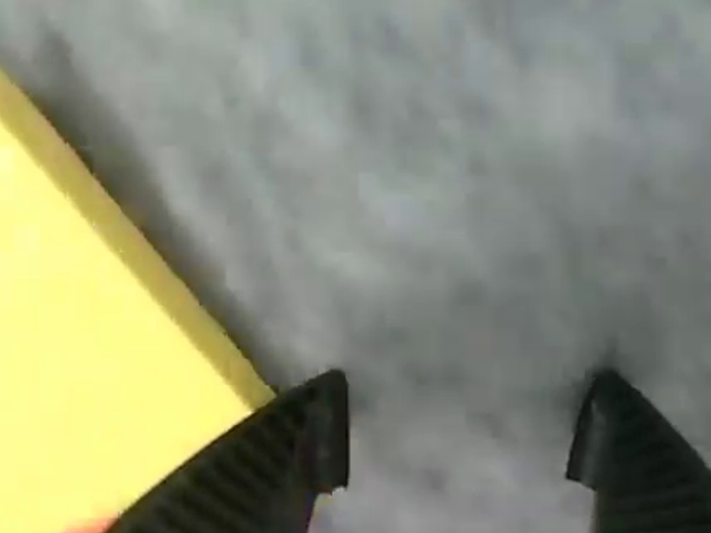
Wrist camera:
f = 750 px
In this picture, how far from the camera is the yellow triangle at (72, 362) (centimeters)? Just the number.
12.1

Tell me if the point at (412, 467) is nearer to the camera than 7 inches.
Yes

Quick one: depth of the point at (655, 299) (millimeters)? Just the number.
107

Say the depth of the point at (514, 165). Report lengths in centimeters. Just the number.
9.9

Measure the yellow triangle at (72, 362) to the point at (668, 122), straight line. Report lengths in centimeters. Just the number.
9.4

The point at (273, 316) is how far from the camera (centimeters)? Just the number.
11.4

